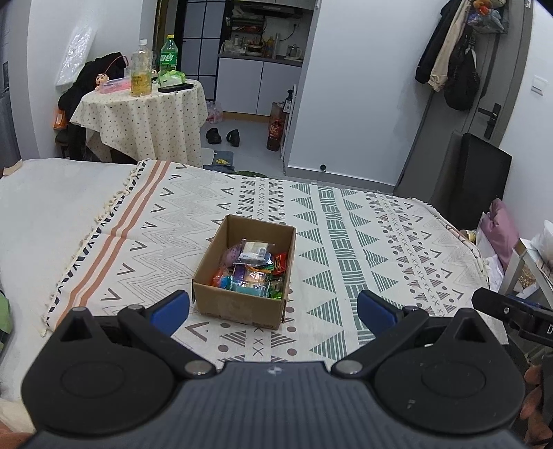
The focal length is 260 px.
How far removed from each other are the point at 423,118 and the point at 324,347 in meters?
1.833

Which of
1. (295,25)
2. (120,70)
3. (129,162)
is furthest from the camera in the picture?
(295,25)

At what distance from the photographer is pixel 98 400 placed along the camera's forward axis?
39 mm

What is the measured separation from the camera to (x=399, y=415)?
4.0 centimetres

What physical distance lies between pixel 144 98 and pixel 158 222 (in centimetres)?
49.7

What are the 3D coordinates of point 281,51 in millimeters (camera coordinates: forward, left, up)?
(2607, -91, 2196)

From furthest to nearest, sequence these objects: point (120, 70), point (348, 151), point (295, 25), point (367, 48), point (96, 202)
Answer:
point (295, 25) > point (348, 151) > point (367, 48) > point (120, 70) > point (96, 202)

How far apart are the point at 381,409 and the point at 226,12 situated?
3.507 meters

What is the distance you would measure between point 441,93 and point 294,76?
1640 mm

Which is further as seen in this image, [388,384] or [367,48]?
[367,48]

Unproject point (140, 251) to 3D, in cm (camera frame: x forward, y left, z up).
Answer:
(55.7, 31.8, -5.1)

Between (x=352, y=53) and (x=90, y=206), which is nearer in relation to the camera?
(x=90, y=206)

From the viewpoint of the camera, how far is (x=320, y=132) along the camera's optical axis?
5.547 ft

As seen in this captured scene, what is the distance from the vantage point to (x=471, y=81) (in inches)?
37.14

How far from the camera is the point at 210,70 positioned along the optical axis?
9.095 feet

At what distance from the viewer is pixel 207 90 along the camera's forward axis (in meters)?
2.948

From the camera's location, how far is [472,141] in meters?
0.744

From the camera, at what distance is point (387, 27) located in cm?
113.8

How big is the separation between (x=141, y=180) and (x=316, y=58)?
1.297 m

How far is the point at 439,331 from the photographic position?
7.9 cm

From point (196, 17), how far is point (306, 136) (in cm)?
240.3

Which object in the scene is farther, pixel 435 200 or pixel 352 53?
pixel 352 53

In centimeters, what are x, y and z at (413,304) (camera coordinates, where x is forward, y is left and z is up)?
(53.9, -33.8, -17.9)
